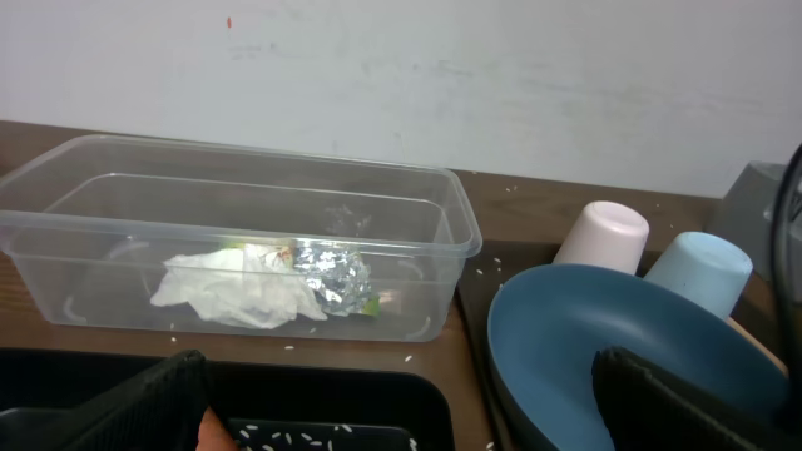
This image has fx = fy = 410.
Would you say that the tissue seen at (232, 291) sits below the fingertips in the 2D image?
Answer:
no
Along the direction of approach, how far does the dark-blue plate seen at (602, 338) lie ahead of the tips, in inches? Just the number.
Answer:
7
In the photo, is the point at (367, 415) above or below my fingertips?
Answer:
below
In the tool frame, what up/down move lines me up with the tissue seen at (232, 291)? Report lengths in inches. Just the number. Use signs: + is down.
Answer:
3
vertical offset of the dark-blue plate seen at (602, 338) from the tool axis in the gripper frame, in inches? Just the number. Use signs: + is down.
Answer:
6
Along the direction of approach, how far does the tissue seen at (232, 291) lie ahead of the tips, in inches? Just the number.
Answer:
6
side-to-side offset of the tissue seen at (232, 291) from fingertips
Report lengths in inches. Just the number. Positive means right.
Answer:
-4
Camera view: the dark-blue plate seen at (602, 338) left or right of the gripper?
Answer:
right
